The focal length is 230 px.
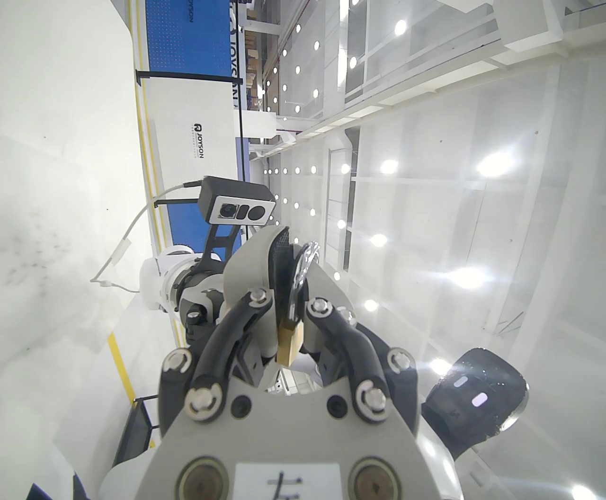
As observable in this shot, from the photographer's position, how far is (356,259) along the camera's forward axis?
5338mm

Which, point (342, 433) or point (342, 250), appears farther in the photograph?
point (342, 250)

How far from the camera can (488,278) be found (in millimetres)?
2693

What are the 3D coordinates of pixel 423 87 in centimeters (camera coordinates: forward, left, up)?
(283.2, -168.8, 212.3)

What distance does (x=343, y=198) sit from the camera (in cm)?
527.5

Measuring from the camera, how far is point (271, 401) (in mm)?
67

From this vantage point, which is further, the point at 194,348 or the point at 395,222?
the point at 395,222

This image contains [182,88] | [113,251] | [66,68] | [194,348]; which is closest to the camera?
[194,348]

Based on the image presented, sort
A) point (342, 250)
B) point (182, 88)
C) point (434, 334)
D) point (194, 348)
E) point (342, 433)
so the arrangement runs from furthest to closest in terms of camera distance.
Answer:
point (342, 250) → point (434, 334) → point (182, 88) → point (194, 348) → point (342, 433)

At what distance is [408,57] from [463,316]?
13.158 feet

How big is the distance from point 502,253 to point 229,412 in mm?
3470

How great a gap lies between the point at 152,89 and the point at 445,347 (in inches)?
190.54

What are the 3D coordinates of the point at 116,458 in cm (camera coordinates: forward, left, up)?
(109.9, 96.5, -112.7)

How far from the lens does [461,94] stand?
8.838 ft

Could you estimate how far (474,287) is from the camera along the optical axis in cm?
287.7

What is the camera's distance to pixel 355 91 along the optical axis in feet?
14.39

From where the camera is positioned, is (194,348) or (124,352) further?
(124,352)

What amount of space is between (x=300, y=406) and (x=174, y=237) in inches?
111.22

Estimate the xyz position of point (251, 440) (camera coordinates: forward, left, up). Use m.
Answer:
(0.060, 0.012, -0.052)

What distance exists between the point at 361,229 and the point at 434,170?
6.401ft

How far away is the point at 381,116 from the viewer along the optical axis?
3.88 m

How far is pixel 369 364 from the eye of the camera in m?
0.07

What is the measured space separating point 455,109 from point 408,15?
181.6 cm
